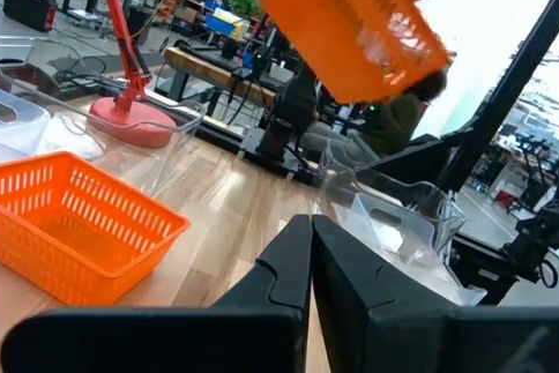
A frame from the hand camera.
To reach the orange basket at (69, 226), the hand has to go left.
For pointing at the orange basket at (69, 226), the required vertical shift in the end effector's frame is down.
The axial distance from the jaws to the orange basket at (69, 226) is 243 mm.
